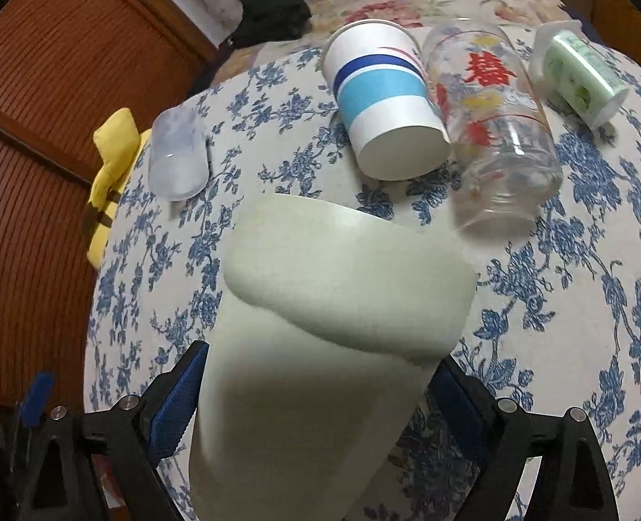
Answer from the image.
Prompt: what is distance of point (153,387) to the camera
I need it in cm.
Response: It's about 7 cm away.

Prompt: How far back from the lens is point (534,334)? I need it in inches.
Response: The camera is 4 in from point (534,334).

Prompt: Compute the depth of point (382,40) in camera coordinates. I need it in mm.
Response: Around 119 mm.

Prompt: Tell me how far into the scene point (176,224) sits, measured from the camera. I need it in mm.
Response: It's roughly 230 mm from the lens.

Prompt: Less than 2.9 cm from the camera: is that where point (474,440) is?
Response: no

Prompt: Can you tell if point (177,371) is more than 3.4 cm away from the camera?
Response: yes

